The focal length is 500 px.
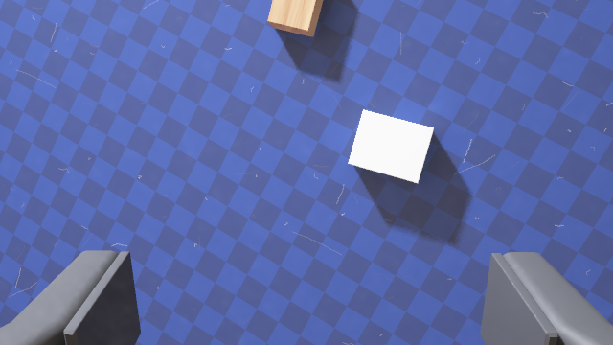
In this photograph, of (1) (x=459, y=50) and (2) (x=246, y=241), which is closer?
(1) (x=459, y=50)

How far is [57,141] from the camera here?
491 millimetres

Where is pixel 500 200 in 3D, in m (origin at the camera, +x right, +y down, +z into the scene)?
(0.160, 0.023, 0.414)

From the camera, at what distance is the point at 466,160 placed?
16.43 inches

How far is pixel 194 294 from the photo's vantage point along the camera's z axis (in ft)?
1.541

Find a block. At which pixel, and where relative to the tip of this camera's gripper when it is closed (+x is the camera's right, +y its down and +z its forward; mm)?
(391, 146), offset (67, -47, 291)

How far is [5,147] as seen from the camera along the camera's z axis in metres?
0.503

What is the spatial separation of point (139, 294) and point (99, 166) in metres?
0.129

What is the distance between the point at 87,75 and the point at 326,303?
31.1 centimetres

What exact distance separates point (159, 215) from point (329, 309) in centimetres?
18.0

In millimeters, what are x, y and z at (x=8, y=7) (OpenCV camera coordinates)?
(-295, -163, 495)

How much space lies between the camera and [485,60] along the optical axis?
411 millimetres

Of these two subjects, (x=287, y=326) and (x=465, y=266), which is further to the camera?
(x=287, y=326)

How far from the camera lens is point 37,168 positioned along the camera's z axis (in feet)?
1.629

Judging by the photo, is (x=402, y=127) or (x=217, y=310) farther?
(x=217, y=310)

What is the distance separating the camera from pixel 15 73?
49.7cm

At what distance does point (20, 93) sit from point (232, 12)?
230 millimetres

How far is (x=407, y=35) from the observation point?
422mm
